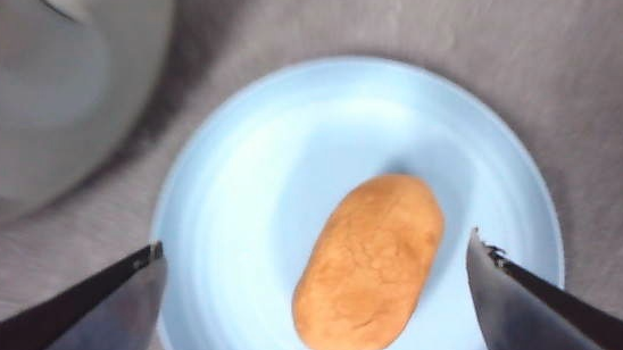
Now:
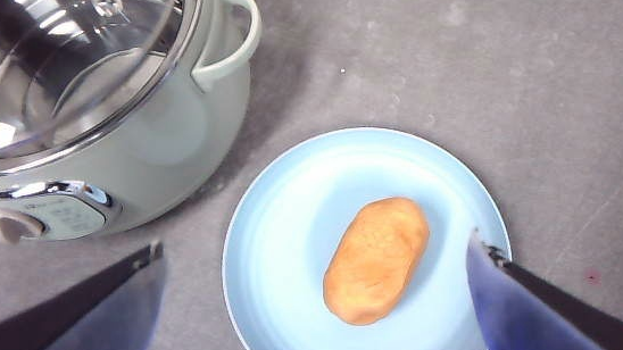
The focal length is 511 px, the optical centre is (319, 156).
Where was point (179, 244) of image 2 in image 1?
[98, 229]
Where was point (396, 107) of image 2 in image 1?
[396, 18]
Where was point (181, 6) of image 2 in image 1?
out of view
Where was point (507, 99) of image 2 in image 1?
[564, 3]
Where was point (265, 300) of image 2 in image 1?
[215, 310]
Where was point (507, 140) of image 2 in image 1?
[560, 70]
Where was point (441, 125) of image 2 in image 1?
[463, 46]
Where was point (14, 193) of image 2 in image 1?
out of view
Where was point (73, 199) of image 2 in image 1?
out of view
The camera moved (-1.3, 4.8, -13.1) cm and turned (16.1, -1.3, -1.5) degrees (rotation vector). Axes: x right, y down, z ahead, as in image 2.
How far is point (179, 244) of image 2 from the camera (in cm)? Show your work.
Match in image 1: (98, 229)
Lens distortion: small
With the camera's turn undone = (98, 229) rotated by (-16.1, 1.3, 1.5) degrees = (90, 378)
Shift in y = 378 - 244 = 134 px
Pixels from centre = 378 - 156 = 222 px
Depth = (focal length * move down - pixels from centre * move ahead) / shift = (511 * 4.8 - 222 * (-13.1)) / 134 = (2452.8 - (-2908.2)) / 134 = 5361 / 134 = 40.0 cm
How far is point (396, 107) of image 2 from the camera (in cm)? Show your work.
Match in image 1: (396, 18)
Lens distortion: small
With the camera's turn undone = (396, 18) rotated by (-16.1, 1.3, 1.5) degrees = (407, 167)
Shift in y = 167 - 107 = 60 px
Pixels from centre = 167 - 156 = 11 px
Depth = (focal length * move down - pixels from centre * move ahead) / shift = (511 * 4.8 - 11 * (-13.1)) / 60 = (2452.8 - (-144.1)) / 60 = 2596.9 / 60 = 43.3 cm
